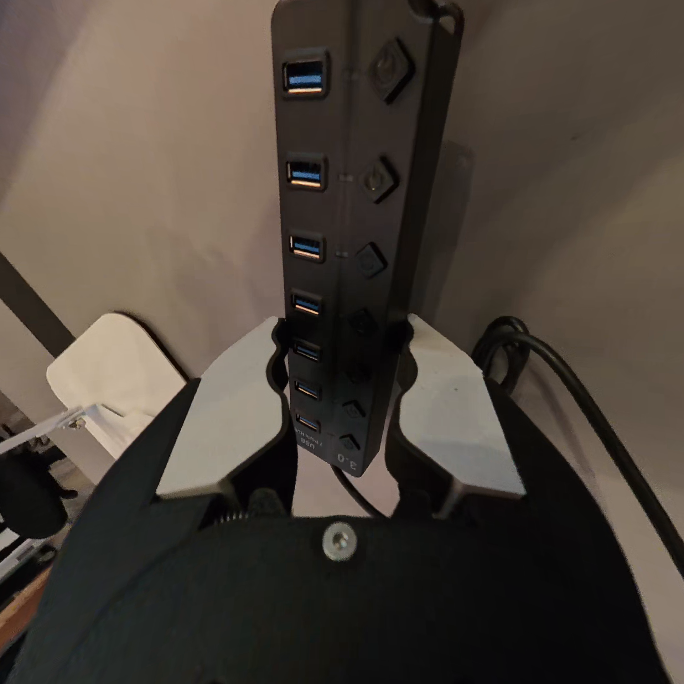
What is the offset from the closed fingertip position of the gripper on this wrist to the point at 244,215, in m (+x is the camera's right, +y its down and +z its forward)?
(-0.050, -0.054, 0.003)

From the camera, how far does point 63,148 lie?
0.160 meters

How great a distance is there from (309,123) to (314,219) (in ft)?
0.078

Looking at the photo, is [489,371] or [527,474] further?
[489,371]

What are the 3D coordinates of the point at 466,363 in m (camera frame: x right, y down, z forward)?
(0.041, 0.007, 0.095)

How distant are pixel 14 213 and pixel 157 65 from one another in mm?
157

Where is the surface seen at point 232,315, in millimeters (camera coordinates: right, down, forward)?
(-67, -16, 175)

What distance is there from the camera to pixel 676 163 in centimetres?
9.4

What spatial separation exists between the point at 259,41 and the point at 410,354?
0.136 m

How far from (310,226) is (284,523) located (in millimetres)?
80

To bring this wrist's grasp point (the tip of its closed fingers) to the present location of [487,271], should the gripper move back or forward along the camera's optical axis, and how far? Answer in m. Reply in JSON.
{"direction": "back", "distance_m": 0.019}

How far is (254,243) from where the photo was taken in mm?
151

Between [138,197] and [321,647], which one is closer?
[321,647]

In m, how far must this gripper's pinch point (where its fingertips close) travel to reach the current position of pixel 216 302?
0.085

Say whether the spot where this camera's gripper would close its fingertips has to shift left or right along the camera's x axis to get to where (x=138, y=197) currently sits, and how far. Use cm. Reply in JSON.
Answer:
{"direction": "left", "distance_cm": 11.4}

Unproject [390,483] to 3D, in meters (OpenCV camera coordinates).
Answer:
(0.033, 0.097, 0.196)

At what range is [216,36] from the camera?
4.59 inches

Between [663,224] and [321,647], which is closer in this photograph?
[321,647]

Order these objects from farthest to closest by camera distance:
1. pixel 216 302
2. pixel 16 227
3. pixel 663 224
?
1. pixel 16 227
2. pixel 216 302
3. pixel 663 224

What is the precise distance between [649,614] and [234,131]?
14.07 inches

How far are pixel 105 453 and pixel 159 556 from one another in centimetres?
34.4

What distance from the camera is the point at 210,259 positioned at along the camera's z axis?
0.163 metres

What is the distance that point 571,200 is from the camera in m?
0.105

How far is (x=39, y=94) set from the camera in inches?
5.93

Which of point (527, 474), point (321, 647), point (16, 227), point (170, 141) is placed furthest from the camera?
point (16, 227)

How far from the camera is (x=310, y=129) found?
76 millimetres

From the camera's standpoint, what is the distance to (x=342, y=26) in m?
0.064
